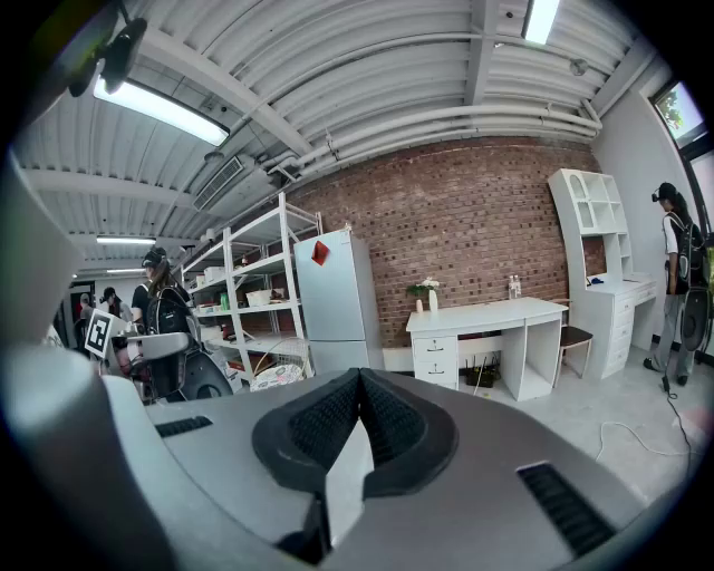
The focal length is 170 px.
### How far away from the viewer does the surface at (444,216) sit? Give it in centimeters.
I'd estimate 155.7 cm.

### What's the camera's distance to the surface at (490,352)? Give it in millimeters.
The depth is 1385 mm.

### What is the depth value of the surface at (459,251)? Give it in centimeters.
Close to 153.8 cm.

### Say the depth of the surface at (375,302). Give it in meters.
Estimated at 1.765 m.

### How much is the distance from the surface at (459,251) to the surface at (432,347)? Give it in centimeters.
About 100.6 cm, straight-line.

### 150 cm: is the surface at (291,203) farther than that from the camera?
yep

